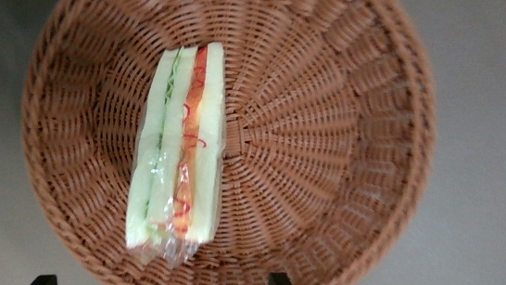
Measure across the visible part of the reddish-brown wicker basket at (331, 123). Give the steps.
Actual size ≈ 29.4 cm
Edges: (23, 131), (434, 131)
Size in pixels = 434 - 23 = 411 px
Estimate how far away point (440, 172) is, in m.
0.305
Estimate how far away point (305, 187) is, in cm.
30.4
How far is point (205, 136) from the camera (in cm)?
22.2
